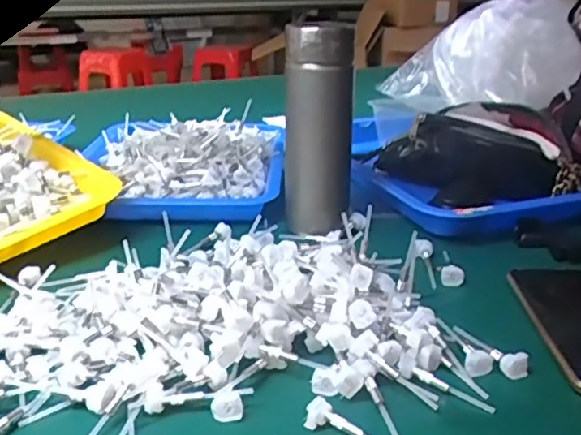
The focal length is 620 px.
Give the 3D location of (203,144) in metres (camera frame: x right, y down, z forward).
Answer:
(-0.104, -0.088, 0.744)

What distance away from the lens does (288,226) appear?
2.097ft

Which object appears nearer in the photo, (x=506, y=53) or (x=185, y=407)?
(x=185, y=407)

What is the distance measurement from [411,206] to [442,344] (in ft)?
0.677

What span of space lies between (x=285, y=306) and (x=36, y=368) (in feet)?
0.569

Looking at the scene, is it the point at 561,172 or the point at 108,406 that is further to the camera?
the point at 561,172

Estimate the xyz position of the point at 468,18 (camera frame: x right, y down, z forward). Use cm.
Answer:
(27.2, -30.4, 94.8)

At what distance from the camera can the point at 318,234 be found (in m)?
0.613

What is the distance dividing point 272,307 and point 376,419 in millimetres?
107

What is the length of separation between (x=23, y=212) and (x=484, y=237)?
0.443m

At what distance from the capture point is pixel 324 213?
2.065 feet

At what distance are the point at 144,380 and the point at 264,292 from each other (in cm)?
10.3

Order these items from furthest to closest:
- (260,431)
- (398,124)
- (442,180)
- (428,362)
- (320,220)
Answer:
(398,124) > (442,180) > (320,220) > (428,362) > (260,431)

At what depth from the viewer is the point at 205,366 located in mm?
409

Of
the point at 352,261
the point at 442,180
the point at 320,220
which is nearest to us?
the point at 352,261

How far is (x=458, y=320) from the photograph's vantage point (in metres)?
0.478

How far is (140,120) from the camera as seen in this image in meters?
0.912

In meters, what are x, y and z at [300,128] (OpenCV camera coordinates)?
(0.010, -0.086, 0.604)

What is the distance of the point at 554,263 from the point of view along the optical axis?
56.1 centimetres

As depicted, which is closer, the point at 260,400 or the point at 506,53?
the point at 260,400

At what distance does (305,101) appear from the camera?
0.590 meters

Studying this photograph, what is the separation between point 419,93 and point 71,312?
0.739 meters

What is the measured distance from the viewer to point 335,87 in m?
0.586
